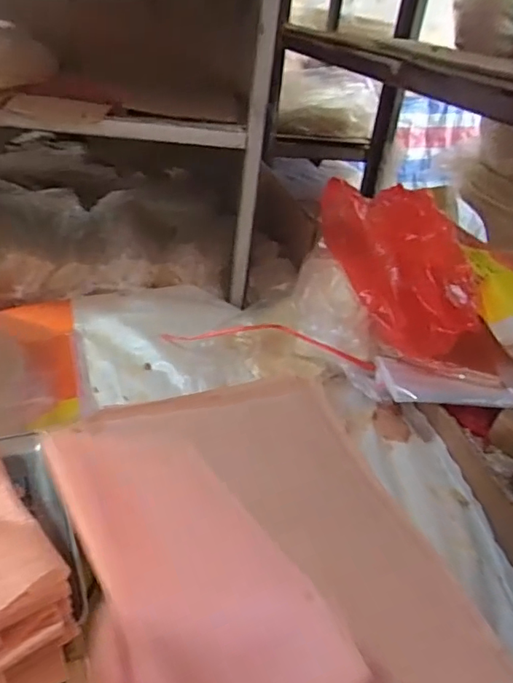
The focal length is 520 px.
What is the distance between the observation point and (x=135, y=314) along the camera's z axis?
96.8 cm

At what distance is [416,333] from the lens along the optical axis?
82.9cm

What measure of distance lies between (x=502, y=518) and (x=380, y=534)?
148 mm

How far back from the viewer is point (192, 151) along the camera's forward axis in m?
1.35

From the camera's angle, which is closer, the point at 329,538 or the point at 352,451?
the point at 329,538

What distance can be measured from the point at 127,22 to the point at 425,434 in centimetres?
108.6

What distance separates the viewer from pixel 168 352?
892mm

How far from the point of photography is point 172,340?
0.91 m

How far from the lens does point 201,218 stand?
1409mm

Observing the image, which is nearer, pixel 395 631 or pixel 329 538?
pixel 395 631

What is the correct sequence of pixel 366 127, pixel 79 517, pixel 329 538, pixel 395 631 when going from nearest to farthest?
pixel 79 517 < pixel 395 631 < pixel 329 538 < pixel 366 127

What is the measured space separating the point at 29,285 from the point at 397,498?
0.76 m

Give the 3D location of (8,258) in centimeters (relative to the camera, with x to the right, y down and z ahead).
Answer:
(-44.8, -15.1, 94.4)

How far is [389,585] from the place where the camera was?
1.890 ft

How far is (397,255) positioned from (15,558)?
2.320 feet

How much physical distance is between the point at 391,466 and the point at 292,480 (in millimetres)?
156

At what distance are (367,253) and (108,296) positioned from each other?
0.50 m

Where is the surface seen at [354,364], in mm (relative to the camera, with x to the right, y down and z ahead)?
(165, 39, 882)

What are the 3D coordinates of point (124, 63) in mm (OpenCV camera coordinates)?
(-305, -644, 1212)

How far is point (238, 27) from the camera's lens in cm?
112.0

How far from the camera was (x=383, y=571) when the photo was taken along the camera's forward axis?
1.929ft

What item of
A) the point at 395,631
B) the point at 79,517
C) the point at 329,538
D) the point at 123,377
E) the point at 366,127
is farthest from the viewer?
the point at 366,127

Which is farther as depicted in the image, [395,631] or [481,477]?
[481,477]
